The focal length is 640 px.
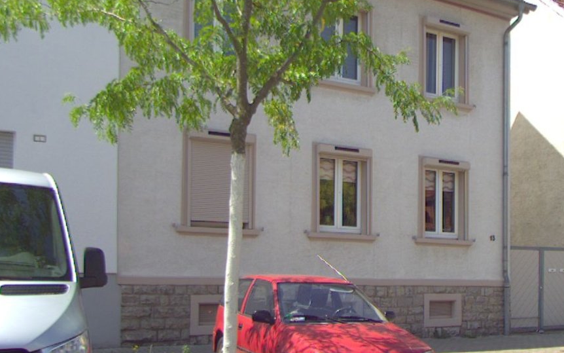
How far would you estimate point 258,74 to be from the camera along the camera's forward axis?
534cm

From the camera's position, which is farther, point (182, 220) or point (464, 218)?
point (464, 218)

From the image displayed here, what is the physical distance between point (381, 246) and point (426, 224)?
4.61ft

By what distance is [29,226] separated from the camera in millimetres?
5895

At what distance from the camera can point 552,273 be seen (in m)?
15.5

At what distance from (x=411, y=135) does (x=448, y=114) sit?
1141 millimetres

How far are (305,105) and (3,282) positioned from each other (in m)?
9.23

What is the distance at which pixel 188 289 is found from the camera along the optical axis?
11.5 meters

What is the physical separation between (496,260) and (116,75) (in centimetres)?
1052

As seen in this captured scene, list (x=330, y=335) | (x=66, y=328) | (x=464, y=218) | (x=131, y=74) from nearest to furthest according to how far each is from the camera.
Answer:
(x=66, y=328) < (x=330, y=335) < (x=131, y=74) < (x=464, y=218)

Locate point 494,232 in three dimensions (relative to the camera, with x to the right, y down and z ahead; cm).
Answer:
(493, 123, 1449)

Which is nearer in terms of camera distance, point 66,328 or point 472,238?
point 66,328

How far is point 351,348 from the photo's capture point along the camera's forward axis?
5890 mm

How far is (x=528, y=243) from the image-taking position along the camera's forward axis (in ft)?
49.9

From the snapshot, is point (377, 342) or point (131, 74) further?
point (131, 74)

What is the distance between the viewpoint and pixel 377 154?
1342 centimetres

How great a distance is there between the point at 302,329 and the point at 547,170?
14.4m

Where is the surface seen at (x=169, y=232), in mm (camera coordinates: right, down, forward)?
(-1947, 947, 11480)

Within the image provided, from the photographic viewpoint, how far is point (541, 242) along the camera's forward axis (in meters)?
15.3

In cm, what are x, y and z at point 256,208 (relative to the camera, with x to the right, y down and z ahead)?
(-46, 58, 1218)

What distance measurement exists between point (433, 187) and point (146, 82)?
27.7 feet

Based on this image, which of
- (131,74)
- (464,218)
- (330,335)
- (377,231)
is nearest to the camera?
(330,335)

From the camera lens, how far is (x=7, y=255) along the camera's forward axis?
440 cm
